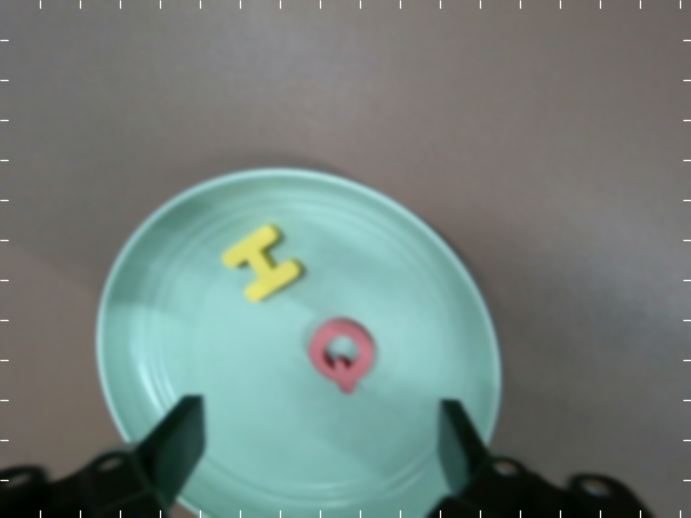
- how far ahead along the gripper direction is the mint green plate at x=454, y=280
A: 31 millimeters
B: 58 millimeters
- A
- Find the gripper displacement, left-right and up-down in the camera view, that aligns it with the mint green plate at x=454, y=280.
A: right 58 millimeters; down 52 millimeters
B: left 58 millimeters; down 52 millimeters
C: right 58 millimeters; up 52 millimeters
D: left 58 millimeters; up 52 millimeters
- C
